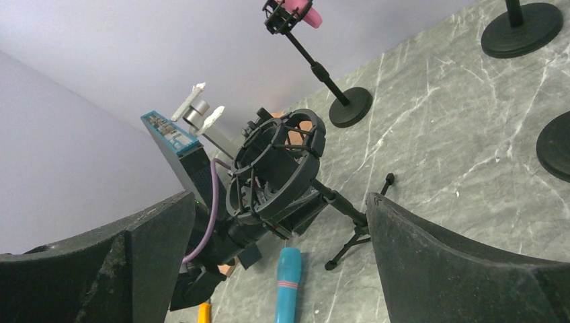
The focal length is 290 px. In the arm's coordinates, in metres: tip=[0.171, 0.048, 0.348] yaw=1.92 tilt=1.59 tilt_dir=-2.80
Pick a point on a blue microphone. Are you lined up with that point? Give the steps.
Blue microphone: at (290, 258)
Where the gripper would land, going straight down: (471, 320)
Error right in the picture ≈ -0.249 m
Error up in the picture ≈ 0.129 m
Picture right, in the arm's axes = (cos(yaw), sin(yaw)) = (cos(1.92), sin(1.92)) = (-0.342, 0.940)
Picture up, in the arm's axes = (-sin(yaw), cos(yaw)) = (-0.940, -0.342)
Move = error right × picture right + error up × picture up = -0.249 × (-0.342, 0.940) + 0.129 × (-0.940, -0.342) = (-0.036, -0.278) m
Goal = tip + move = (0.171, 0.048) + (-0.036, -0.278) = (0.135, -0.230) m
Length of the move = √((-0.036)² + (-0.278)²) = 0.280 m
Lined up (within 0.02 m)? 0.280 ≥ 0.02, so no
